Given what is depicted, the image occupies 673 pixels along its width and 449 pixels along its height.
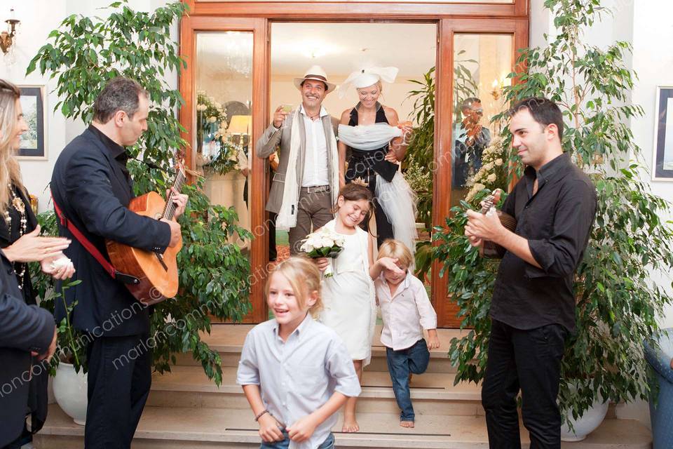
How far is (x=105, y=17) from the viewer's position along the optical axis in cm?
457

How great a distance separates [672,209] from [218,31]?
3.45 m

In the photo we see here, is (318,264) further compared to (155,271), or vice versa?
(318,264)

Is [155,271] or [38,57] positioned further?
[38,57]

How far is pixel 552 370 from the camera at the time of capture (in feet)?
9.05

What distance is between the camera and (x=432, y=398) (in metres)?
4.21

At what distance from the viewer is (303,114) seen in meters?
5.07

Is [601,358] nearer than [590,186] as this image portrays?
No

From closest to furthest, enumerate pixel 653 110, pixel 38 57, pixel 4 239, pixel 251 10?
pixel 4 239 < pixel 38 57 < pixel 653 110 < pixel 251 10

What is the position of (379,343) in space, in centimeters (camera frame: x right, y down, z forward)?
(31, 85, 496)

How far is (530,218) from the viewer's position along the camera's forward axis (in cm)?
275

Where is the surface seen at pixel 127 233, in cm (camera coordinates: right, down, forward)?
(-80, 4, 265)

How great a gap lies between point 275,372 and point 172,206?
39.3 inches

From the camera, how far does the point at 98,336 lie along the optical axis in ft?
9.25

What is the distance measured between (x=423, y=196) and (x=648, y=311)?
3236 millimetres

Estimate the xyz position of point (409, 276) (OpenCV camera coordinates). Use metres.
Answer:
(0.43, 0.31, 4.09)

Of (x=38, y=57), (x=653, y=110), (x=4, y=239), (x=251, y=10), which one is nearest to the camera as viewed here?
(x=4, y=239)

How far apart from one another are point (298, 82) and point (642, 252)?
273 centimetres

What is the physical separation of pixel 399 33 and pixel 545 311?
7440mm

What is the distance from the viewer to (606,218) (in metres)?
3.72

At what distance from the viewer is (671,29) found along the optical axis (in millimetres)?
4113

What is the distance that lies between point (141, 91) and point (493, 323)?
1.79 meters

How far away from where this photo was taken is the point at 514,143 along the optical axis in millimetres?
2773
